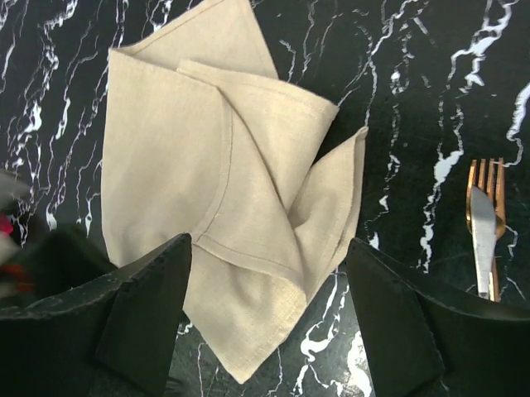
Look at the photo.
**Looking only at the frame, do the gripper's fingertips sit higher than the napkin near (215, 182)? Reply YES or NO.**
NO

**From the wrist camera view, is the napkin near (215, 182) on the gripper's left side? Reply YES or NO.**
YES

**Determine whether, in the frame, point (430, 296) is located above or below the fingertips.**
below

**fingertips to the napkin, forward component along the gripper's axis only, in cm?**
about 13.9 cm

